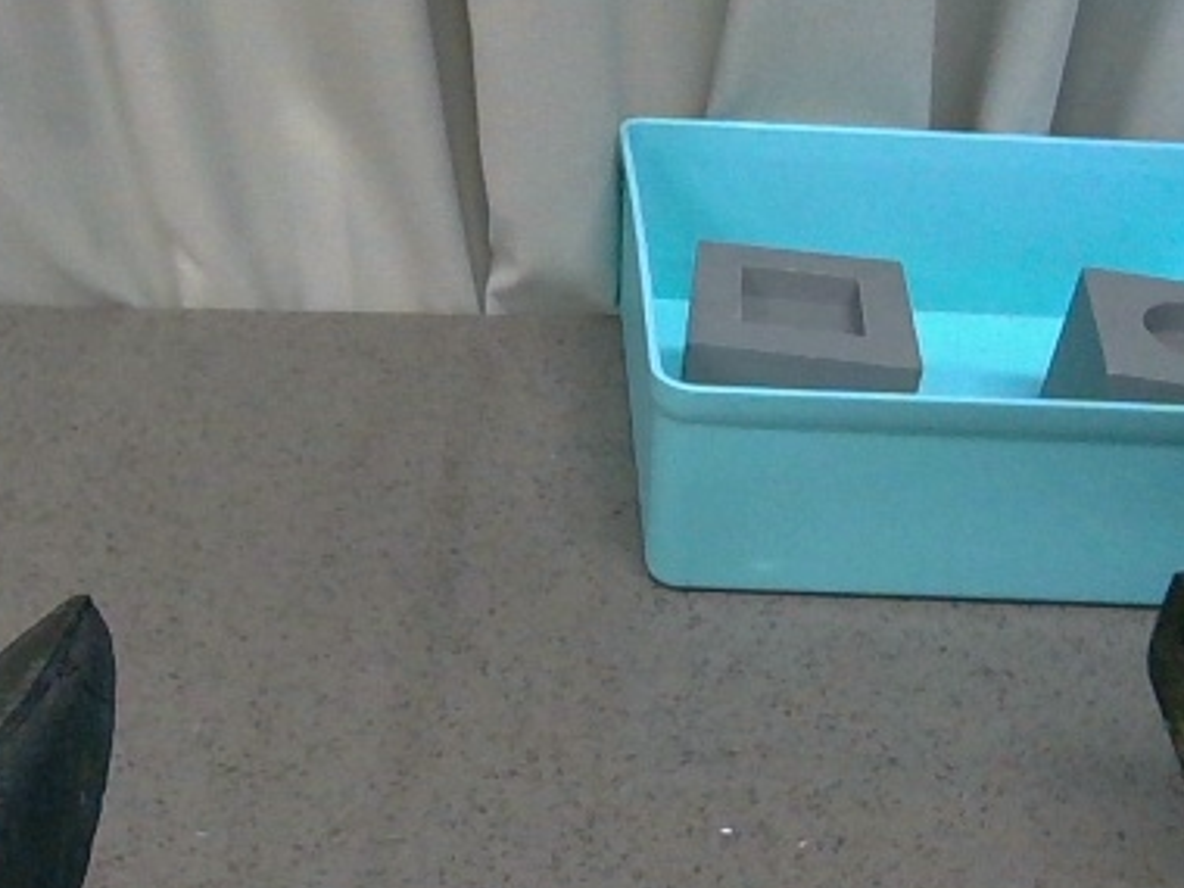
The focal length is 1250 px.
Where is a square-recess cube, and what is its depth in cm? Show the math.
Location: (796, 319)
Edge pixels: (692, 311), (915, 331)
Size in the image = √((915 - 692)² + (331 - 311)²) = 224 px
Physical size ≈ 8.9 cm
Distance from the camera = focal length × physical size / size in the image = 1250 × 8.9 / 224 = 49.7 cm
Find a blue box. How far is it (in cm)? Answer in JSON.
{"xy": [970, 487], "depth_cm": 44.8}
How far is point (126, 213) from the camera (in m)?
0.63
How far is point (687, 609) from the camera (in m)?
0.48
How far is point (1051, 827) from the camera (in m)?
0.40
